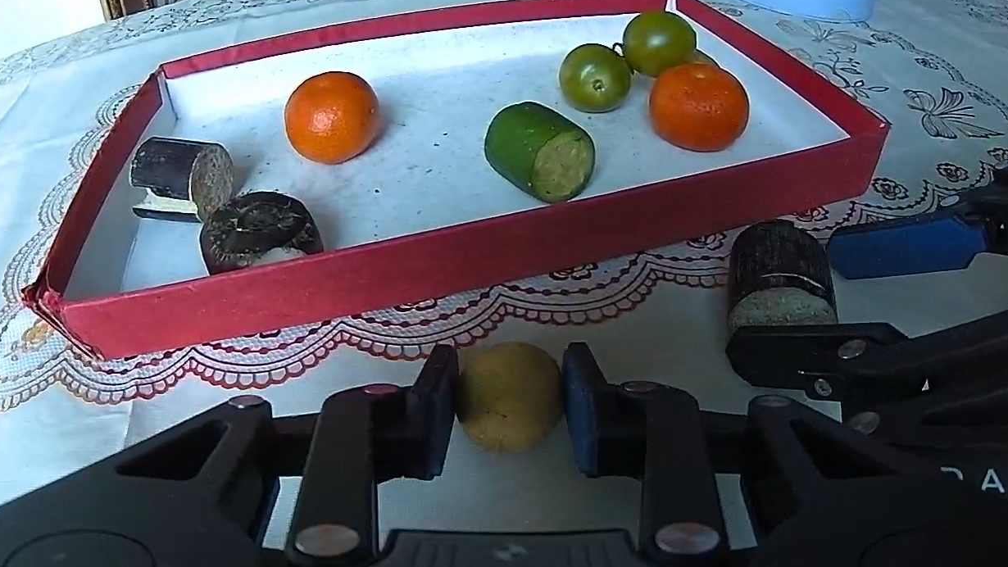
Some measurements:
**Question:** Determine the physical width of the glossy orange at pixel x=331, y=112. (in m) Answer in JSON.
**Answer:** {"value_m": 0.041}

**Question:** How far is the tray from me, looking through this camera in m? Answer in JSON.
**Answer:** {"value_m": 0.156}

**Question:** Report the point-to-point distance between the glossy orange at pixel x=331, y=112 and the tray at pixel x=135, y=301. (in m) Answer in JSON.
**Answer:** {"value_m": 0.121}

